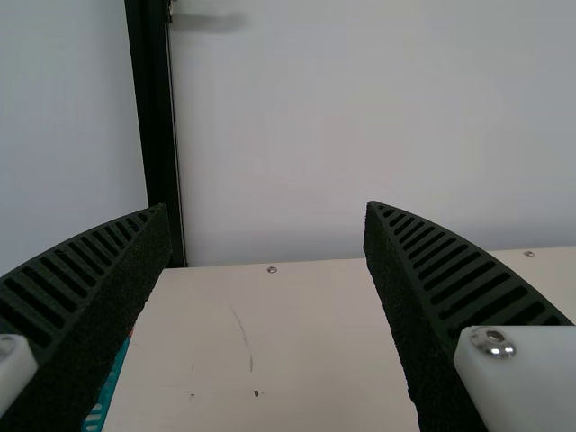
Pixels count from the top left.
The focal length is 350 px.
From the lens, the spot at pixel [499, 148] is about 22.5 inches away.
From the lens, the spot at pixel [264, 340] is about 15.7 inches away.
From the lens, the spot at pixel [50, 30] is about 16.7 inches away.
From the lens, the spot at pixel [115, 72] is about 17.7 inches away.
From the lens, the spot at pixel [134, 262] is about 4.3 inches away.
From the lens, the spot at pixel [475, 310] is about 3.1 inches away.
